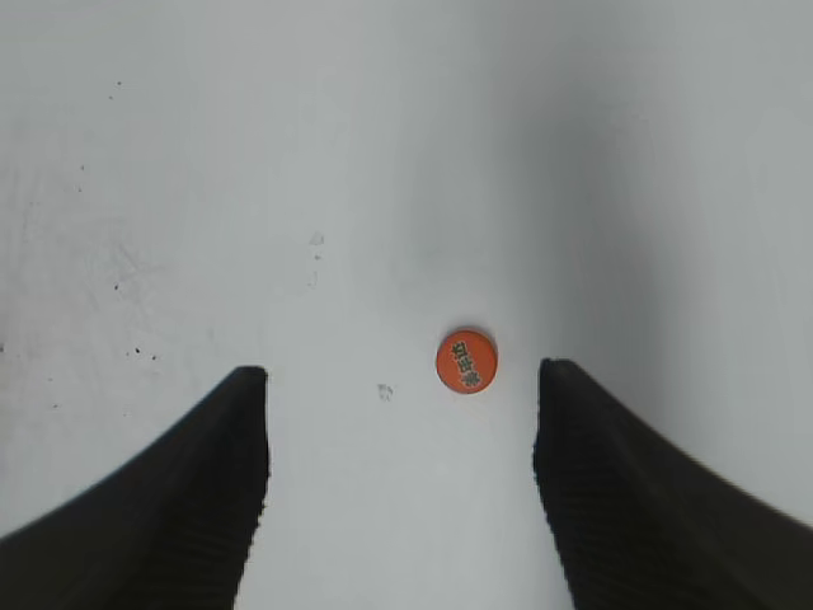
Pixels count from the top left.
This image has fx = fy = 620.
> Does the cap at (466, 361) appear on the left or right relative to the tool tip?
right
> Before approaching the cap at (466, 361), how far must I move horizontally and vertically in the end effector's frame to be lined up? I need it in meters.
right 0.032 m; down 0.079 m
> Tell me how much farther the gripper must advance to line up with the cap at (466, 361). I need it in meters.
0.146 m
